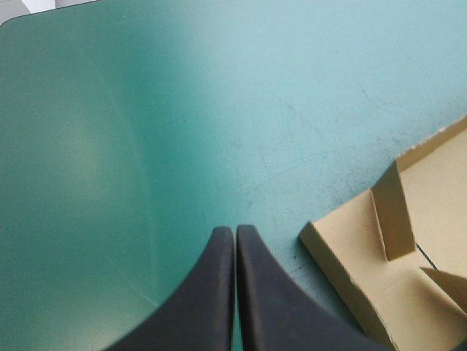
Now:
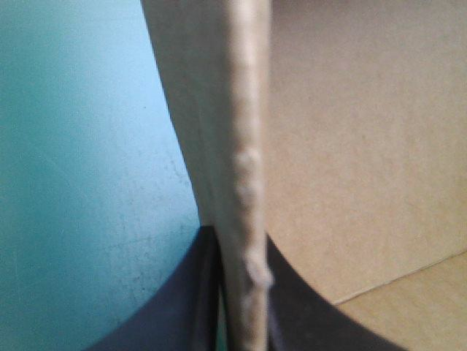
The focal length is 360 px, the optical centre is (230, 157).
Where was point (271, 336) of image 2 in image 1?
on the gripper
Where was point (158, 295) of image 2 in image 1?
on the gripper
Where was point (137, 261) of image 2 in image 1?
[347, 162]
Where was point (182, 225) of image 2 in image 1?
[378, 138]
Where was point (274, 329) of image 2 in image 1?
on the gripper
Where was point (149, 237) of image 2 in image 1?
[354, 146]
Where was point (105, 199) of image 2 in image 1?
[317, 119]
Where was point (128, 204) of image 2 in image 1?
[335, 123]
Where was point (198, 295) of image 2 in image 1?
on the gripper
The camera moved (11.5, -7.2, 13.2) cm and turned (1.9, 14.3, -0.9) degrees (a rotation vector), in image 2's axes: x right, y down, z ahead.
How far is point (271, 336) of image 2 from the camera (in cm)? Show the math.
Match in image 1: it moves with the camera, so can't triangulate
Depth ≈ 6.2 cm
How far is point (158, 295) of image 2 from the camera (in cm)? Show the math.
Match in image 1: it moves with the camera, so can't triangulate
Depth ≈ 7.8 cm
